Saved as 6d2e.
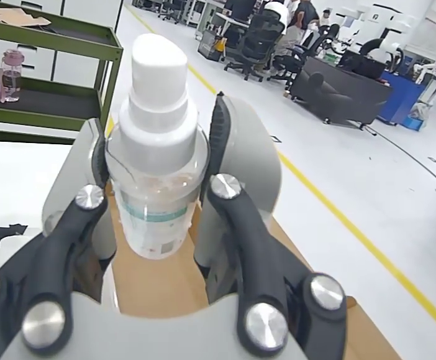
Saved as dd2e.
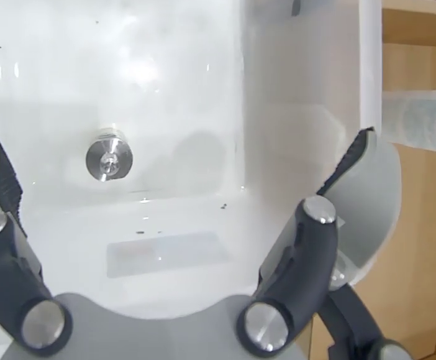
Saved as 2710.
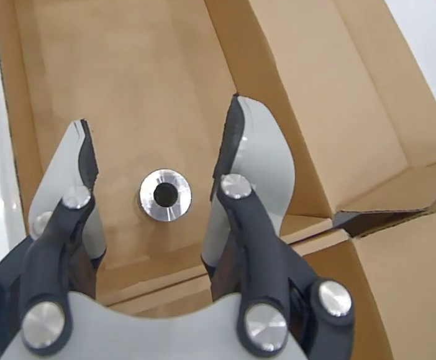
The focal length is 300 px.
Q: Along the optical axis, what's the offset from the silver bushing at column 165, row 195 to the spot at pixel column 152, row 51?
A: 0.05 meters
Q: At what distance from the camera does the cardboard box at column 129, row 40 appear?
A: 0.27 meters
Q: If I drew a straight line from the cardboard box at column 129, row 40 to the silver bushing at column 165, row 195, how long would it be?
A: 0.16 meters
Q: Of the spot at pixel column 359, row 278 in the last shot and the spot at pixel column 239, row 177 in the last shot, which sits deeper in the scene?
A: the spot at pixel column 359, row 278 in the last shot
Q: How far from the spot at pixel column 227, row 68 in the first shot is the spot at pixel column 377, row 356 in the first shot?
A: 4.01 meters
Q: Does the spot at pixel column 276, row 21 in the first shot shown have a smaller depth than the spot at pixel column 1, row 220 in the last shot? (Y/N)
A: N
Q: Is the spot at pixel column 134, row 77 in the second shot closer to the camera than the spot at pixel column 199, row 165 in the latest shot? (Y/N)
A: Y
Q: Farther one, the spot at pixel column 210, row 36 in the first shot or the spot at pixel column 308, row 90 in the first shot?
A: the spot at pixel column 210, row 36 in the first shot
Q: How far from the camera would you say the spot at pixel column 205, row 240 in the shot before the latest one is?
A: 0.23 meters
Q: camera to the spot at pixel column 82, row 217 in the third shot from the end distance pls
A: 0.08 meters
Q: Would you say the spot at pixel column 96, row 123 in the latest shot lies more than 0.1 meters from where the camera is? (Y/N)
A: Y
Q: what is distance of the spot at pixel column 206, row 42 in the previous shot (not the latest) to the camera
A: 0.19 meters
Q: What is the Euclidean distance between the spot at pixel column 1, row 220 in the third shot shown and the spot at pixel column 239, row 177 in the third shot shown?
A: 0.23 meters
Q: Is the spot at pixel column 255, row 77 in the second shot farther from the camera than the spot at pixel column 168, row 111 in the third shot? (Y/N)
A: N
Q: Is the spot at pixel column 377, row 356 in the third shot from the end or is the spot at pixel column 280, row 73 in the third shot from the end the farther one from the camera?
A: the spot at pixel column 280, row 73 in the third shot from the end
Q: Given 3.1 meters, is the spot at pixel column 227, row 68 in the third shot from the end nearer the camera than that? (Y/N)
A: N
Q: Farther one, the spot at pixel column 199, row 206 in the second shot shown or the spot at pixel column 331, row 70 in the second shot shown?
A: the spot at pixel column 199, row 206 in the second shot shown
